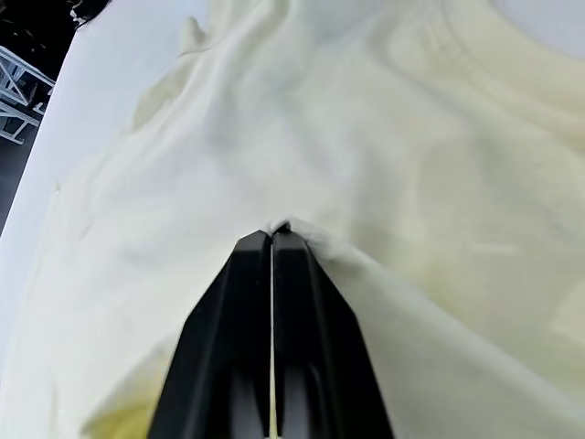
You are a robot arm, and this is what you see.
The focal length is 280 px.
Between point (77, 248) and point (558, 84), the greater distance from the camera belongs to point (77, 248).
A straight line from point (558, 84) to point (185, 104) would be 256 mm long.
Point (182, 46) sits 300 mm from the camera.
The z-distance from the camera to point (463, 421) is 83 mm.
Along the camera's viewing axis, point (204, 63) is 263 mm out.
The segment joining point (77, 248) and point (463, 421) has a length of 334 mm.
